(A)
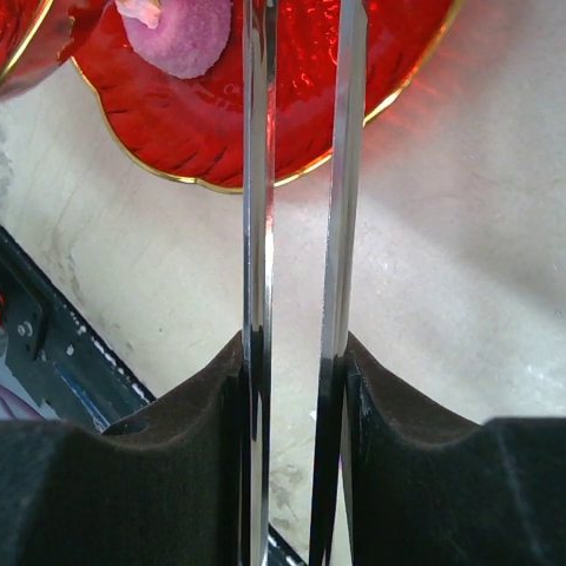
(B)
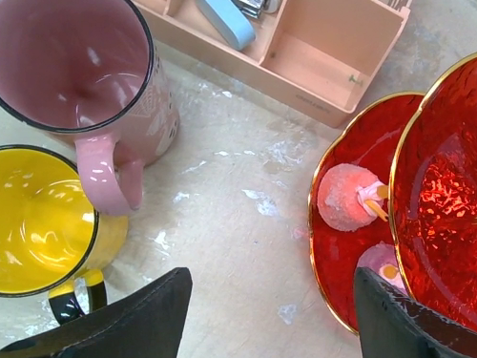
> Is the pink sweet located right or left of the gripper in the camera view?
right
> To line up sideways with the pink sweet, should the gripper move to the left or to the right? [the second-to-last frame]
left
